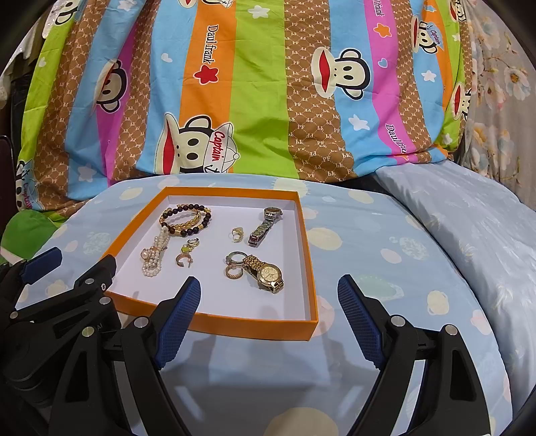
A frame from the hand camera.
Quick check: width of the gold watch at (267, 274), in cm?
2.1 centimetres.
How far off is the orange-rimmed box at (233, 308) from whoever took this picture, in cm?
17.1 centimetres.
